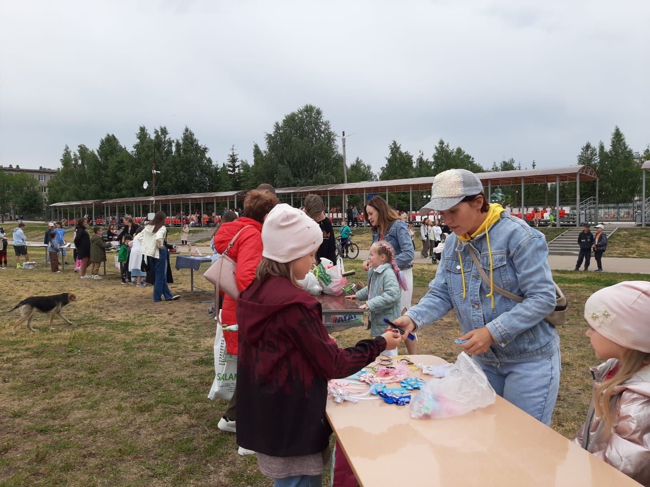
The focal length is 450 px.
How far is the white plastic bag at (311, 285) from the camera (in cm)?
440.2
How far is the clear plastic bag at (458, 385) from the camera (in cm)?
181.9
